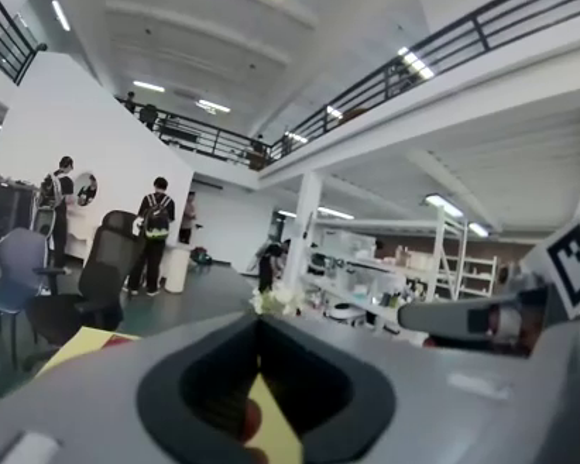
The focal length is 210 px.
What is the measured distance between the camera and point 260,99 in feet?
22.11

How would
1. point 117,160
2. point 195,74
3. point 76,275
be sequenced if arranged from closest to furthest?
point 76,275 → point 117,160 → point 195,74

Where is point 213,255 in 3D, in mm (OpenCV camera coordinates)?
(-2228, 743, 6004)

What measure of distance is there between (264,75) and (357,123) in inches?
196.55

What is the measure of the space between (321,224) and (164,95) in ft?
24.77

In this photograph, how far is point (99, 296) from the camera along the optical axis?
1.05 m

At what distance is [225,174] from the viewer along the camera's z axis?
4858mm

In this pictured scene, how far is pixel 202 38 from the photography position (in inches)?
159.14

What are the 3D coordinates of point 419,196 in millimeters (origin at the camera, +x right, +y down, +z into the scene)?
(2769, -686, 4240)

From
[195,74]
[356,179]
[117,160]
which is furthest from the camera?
[195,74]

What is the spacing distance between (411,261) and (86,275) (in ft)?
8.45

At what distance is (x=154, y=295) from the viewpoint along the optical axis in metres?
2.58

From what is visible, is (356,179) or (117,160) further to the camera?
(356,179)

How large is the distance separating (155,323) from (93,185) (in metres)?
2.47

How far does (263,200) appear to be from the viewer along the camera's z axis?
6623 mm

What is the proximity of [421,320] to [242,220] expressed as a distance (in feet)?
20.92

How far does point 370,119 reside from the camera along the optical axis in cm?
217.7

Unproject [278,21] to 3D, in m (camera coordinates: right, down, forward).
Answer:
(-0.062, -4.962, 3.662)

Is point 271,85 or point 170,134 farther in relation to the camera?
point 271,85

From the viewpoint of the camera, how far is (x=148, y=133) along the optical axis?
2.81 m

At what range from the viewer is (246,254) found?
6.52 m

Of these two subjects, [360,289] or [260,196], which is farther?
[260,196]

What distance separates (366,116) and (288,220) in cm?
486.5
